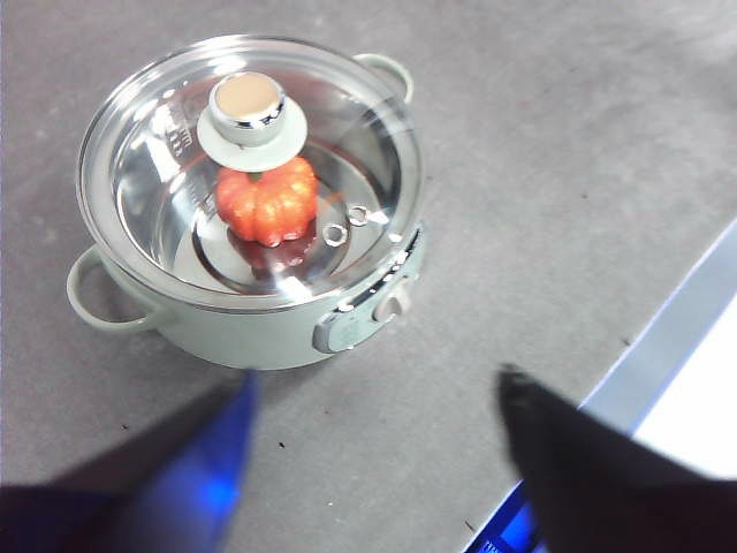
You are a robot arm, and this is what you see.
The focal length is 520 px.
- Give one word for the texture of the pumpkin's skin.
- Ribbed
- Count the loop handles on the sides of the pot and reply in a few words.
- Two loop handles
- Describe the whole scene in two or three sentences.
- A pale green cooking pot with a clear lid sits on a grey, speckled surface, with a small orange pumpkin inside it. Dark, blurry gripper fingers reach in from the bottom edge, and a white and blue area shows at the lower right.
- Not the pixel distance, the real one: how far is the point at (320, 479) from the orange pumpkin at (266, 202)? Roughly is fine.
- 22 cm.
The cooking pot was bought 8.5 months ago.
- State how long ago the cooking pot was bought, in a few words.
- 8.5 months ago
